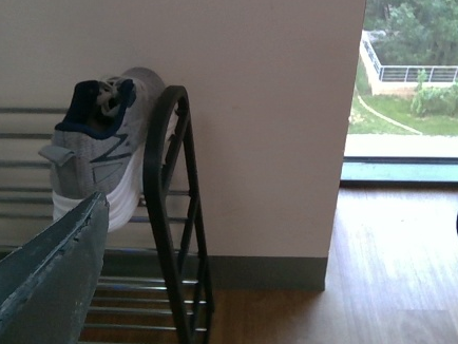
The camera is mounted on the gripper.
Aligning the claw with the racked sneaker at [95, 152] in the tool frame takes 16.1 cm left and 17.3 cm down.
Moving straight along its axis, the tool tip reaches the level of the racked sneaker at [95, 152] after 26.4 cm.
